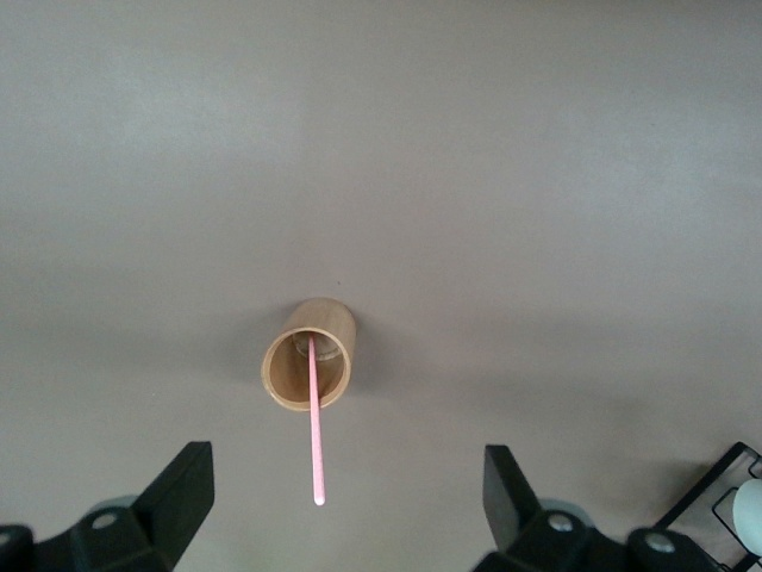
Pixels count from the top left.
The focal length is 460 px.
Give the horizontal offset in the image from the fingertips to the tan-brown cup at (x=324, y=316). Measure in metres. 0.046 to the left
